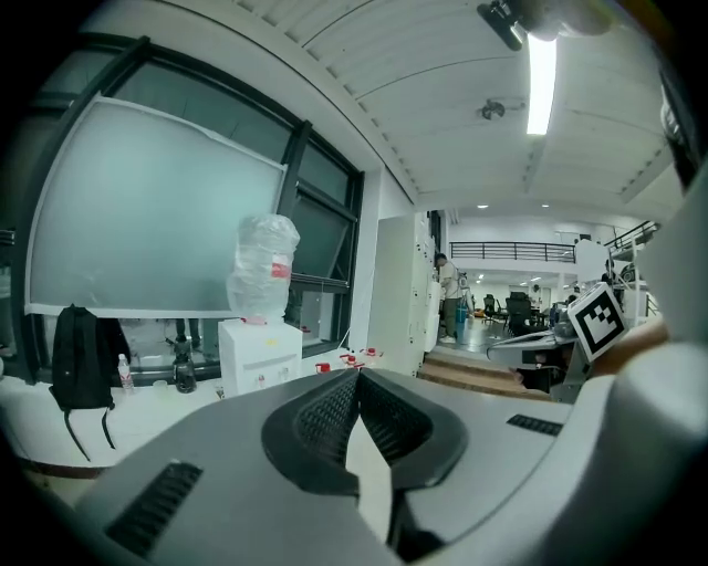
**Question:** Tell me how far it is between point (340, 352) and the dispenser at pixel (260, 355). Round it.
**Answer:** Around 1.3 m

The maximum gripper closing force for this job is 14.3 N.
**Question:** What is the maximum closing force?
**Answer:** The maximum closing force is 14.3 N.

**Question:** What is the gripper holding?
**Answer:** Nothing that can be seen

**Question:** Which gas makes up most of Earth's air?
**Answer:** Nitrogen makes up most of Earth's air.

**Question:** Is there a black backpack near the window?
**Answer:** Yes, a black backpack is by the window on the left.

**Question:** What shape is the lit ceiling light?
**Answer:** A long, narrow strip

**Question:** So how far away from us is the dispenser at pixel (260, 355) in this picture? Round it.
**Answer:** Around 0.6 m

